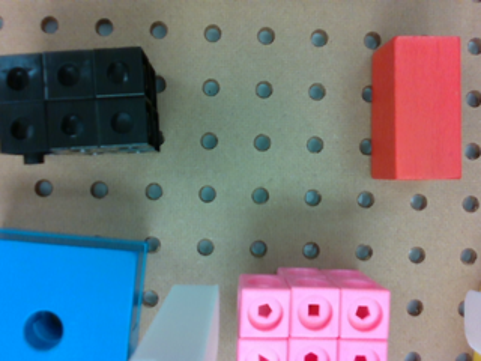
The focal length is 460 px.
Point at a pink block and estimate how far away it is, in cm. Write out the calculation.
Location: (265, 294)
Opposite edges: (263, 276), (263, 336)
Apparent span = 336 - 276 = 60 px
Actual span: about 2.5 cm
Depth = focal length * actual span / apparent span = 460 * 2.5 / 60 = 19.2 cm
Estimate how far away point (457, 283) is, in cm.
22.4
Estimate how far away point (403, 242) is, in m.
0.223
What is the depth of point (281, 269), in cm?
21.4
